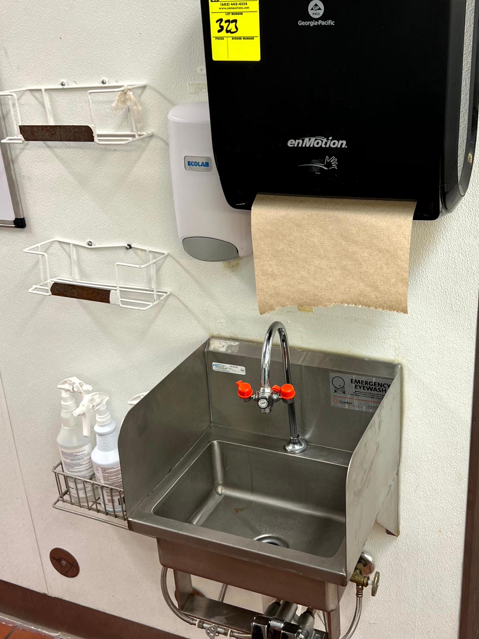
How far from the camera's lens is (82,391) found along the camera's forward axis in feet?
5.61

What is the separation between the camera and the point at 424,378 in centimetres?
136

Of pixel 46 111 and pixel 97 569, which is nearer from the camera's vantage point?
pixel 46 111

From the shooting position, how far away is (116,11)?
4.45ft

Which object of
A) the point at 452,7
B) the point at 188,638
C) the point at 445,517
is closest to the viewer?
the point at 452,7

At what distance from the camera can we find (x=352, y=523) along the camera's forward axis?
45.1 inches

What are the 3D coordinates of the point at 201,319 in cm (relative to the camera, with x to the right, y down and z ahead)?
(-8, 0, 155)

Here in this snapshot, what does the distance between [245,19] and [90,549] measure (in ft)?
4.80

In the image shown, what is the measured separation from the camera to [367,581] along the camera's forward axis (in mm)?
1490

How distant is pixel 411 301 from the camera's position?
1307 millimetres

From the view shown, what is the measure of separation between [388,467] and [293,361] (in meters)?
0.28

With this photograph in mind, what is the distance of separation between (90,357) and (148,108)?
0.62 meters

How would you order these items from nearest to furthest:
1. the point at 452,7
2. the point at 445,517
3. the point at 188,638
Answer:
the point at 452,7, the point at 445,517, the point at 188,638

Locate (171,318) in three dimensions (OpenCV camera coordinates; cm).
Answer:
(-15, 0, 158)

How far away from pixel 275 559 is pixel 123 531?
30.1 inches

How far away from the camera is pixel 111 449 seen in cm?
162

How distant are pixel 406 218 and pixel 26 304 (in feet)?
3.34

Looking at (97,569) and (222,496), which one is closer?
(222,496)

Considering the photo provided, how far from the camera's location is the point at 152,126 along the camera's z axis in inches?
55.7

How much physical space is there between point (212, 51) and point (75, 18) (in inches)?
18.0

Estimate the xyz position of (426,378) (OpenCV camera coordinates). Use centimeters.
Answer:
(36, 11, 135)

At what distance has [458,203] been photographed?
1169mm
